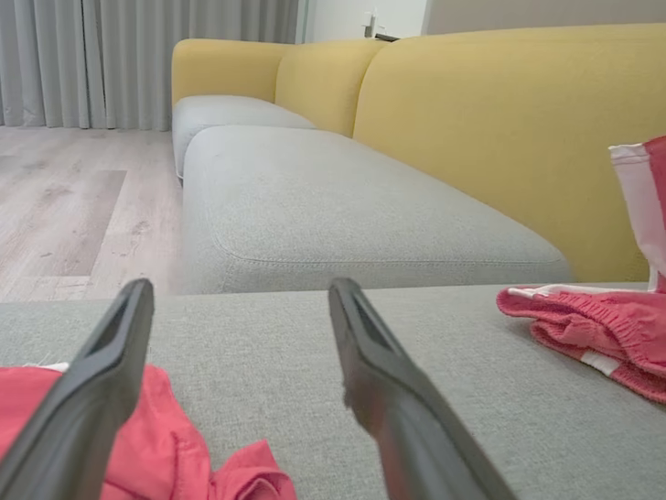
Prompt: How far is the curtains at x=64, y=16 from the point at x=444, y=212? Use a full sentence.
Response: A string stretched from the curtains at x=64, y=16 to the point at x=444, y=212 would measure 10.9 ft.

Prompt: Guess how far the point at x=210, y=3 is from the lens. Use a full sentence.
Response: The camera sees the point at x=210, y=3 at a depth of 10.4 ft.

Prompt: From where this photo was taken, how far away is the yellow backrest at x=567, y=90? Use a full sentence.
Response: The depth of the yellow backrest at x=567, y=90 is 2.8 ft.

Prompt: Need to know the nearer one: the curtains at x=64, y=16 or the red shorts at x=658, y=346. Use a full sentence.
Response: Weighing the curtains at x=64, y=16 against the red shorts at x=658, y=346 for camera distance, the nearer is the red shorts.

